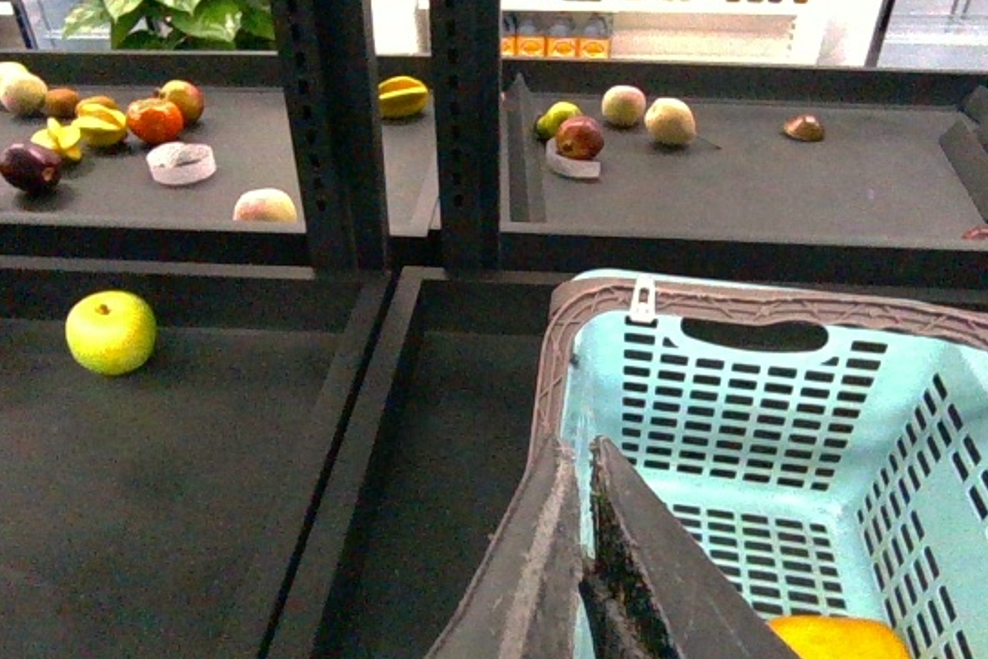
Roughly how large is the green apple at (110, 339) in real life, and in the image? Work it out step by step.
Real size ~ 8.9 cm
Endpoints: (110, 290), (110, 375)
Apparent size = 375 - 290 = 85 px
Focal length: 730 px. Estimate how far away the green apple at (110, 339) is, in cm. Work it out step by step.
Depth = focal length * real size / apparent size = 730 * 8.9 / 85 = 76.4 cm
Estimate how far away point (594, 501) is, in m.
0.099
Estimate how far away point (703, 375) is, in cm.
55.8
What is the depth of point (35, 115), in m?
1.378
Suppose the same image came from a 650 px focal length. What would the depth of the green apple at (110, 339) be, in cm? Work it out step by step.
Depth = focal length * real size / apparent size = 650 * 8.9 / 85 = 68.1 cm
